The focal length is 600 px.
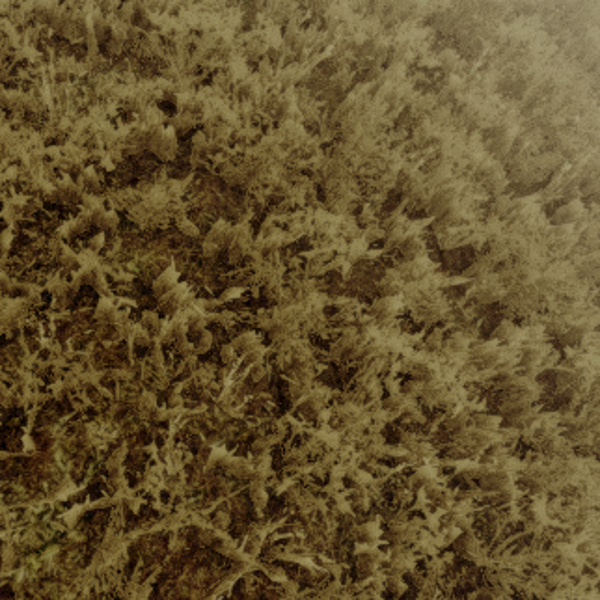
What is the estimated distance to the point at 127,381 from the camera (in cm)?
339

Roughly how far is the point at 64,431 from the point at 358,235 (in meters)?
2.16

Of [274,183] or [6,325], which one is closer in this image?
[6,325]

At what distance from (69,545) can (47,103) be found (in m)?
2.50

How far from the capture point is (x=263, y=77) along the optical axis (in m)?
4.27

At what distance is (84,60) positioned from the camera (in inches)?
159

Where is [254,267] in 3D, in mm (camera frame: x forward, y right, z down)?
(3599, -290, -213)

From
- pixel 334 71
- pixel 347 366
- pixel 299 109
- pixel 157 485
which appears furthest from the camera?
pixel 334 71

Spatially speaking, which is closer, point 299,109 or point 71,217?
point 71,217

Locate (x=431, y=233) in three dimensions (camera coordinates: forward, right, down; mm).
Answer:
(4743, 994, -543)

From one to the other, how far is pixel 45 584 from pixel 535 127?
4998 millimetres

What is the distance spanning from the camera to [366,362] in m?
3.70

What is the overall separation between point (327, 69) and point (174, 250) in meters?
2.32

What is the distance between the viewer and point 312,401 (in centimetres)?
355

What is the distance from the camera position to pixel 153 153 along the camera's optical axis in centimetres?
399

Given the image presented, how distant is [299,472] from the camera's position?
3517 millimetres

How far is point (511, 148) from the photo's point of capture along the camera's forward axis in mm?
5378

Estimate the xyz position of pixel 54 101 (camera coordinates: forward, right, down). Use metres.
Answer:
(3.82, -1.70, -1.37)

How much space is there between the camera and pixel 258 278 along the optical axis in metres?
3.69

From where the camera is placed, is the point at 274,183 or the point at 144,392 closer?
the point at 144,392

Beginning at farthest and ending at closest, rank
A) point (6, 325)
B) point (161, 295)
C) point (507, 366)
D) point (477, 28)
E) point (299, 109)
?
point (477, 28) → point (299, 109) → point (507, 366) → point (161, 295) → point (6, 325)

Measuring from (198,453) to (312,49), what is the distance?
3165 mm

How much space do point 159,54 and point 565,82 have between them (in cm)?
341
